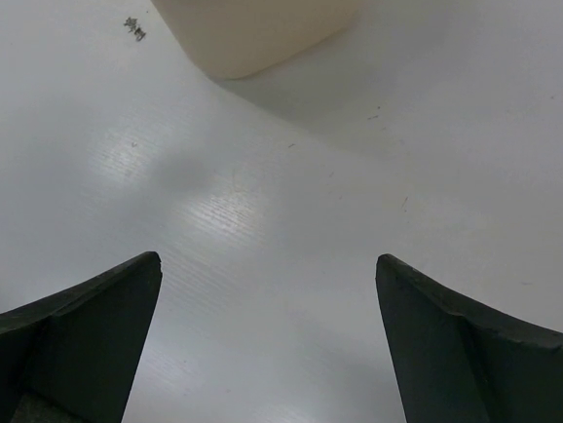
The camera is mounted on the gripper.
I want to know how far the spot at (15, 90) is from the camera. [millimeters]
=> approx. 392 mm
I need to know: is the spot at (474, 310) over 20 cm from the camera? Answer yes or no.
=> no
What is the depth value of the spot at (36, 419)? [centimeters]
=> approx. 7.6 cm
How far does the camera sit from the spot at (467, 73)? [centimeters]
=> approx. 35.6 cm
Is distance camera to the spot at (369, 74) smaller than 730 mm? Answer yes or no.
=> yes
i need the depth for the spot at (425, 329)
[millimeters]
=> approx. 99 mm
